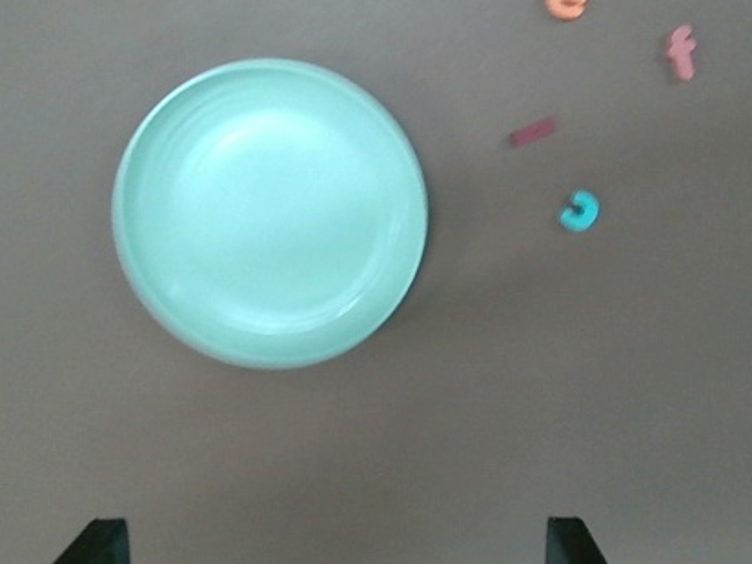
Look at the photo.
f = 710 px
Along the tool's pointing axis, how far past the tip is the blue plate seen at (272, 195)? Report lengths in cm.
around 31.0 cm
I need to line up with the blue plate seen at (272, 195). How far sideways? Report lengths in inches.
2.5 in left
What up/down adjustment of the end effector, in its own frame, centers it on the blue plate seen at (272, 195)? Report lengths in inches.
3.2 in up
